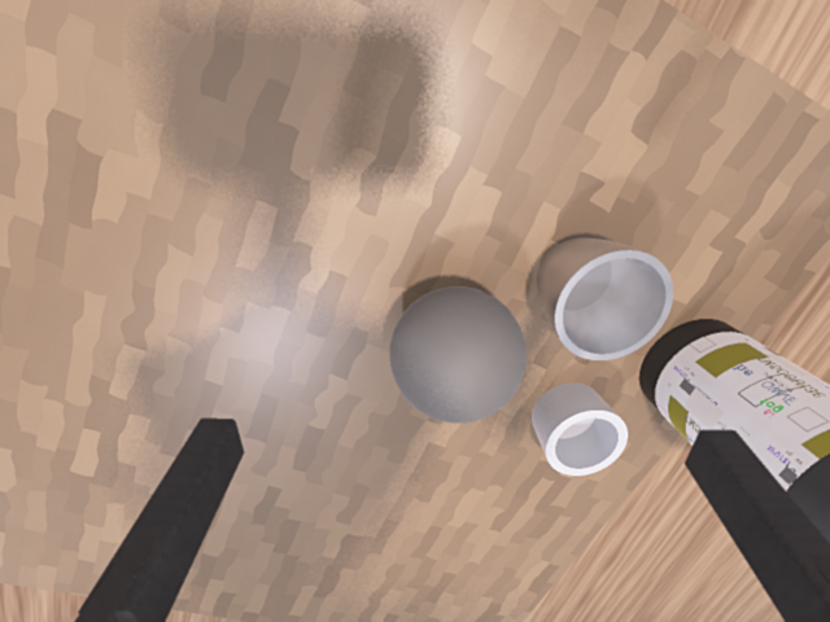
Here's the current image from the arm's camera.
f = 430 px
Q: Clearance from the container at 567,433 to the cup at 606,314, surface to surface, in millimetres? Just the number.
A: 37
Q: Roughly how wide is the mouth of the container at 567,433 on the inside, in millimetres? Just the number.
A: 33
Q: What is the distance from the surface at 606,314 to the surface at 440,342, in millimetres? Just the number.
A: 89
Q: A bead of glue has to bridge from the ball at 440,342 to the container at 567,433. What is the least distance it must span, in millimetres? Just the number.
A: 41
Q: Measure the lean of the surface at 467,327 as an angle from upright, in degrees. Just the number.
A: 40
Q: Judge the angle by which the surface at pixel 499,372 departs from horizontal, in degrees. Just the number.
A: 26
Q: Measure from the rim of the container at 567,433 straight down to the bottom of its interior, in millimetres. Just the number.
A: 22
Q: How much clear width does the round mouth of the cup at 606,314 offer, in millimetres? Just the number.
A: 41
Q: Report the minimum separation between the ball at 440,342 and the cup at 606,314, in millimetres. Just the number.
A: 12
